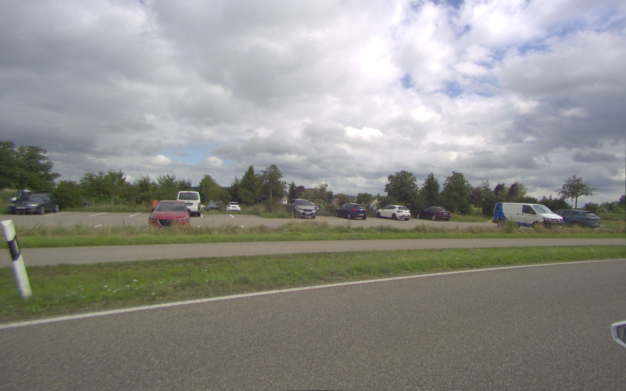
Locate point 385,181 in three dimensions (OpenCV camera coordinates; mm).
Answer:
(8591, -1946, 39337)

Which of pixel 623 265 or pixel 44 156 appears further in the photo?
pixel 44 156

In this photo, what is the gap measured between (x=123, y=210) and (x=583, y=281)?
2950 centimetres

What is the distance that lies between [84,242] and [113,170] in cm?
4335

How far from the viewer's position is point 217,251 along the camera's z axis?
28.6ft

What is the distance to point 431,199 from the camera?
47.7 meters

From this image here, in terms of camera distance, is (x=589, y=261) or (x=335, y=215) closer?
(x=589, y=261)

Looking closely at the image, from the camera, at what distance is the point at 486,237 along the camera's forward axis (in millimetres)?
14888

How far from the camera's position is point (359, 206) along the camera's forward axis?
30.1 meters

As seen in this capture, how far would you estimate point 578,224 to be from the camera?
2410cm

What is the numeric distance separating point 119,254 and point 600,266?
1134 centimetres

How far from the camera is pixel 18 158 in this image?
2418 centimetres

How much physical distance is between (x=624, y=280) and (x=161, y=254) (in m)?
9.92

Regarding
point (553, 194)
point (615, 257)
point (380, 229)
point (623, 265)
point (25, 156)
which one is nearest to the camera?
point (623, 265)

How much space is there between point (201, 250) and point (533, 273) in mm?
7888

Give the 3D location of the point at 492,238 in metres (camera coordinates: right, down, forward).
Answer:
(7.89, 1.77, 14.33)

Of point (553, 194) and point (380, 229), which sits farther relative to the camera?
point (553, 194)

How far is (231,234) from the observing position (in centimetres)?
1204

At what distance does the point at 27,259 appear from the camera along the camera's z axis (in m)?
6.88

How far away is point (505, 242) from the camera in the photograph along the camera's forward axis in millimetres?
13480

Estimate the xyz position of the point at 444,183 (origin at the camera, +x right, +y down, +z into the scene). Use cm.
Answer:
(1510, -159, 3743)

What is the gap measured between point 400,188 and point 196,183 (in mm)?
45179

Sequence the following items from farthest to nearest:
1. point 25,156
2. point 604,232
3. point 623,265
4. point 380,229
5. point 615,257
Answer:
point 25,156, point 604,232, point 380,229, point 615,257, point 623,265
